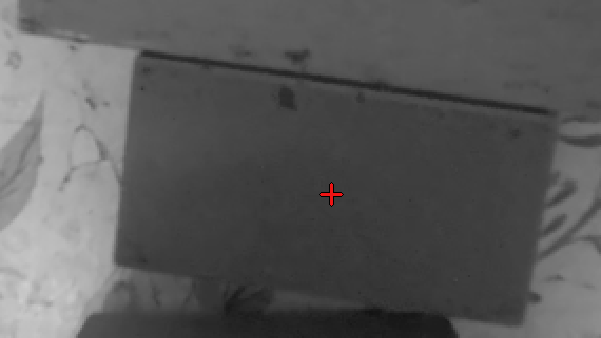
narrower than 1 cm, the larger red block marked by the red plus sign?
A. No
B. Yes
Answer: A. No
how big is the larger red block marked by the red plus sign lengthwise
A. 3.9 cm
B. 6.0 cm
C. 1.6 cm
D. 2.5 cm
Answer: B. 6.0 cm
